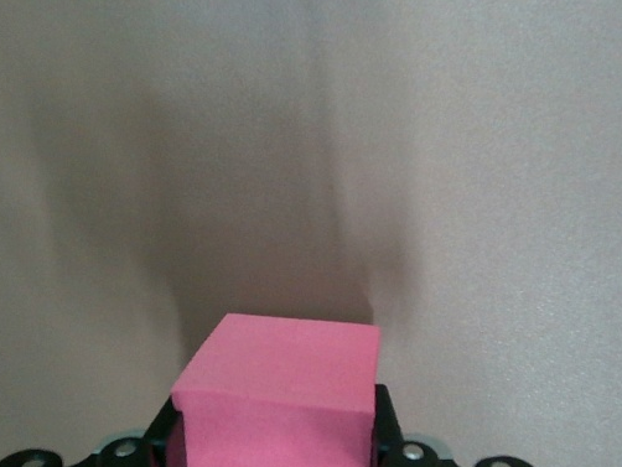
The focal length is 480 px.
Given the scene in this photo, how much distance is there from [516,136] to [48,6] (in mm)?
188

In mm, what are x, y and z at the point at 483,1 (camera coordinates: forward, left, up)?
(164, -59, 79)

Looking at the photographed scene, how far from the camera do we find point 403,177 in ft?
0.582

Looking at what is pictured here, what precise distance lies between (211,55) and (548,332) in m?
0.164

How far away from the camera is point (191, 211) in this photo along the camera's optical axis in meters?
0.194

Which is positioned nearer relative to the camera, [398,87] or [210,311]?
[398,87]

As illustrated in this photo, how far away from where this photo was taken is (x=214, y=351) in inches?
6.15

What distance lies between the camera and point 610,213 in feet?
0.545

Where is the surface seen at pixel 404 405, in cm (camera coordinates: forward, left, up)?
(18.9, -3.7, -6.8)

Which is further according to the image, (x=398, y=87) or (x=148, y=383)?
(x=148, y=383)

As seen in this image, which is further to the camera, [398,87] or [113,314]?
[113,314]

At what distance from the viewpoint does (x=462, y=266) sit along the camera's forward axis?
17.8 cm

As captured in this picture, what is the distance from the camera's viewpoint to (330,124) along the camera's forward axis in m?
0.180

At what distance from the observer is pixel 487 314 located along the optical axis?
178 mm

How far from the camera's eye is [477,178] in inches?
6.80

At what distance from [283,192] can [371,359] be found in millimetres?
71

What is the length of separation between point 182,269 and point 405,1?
0.132 m
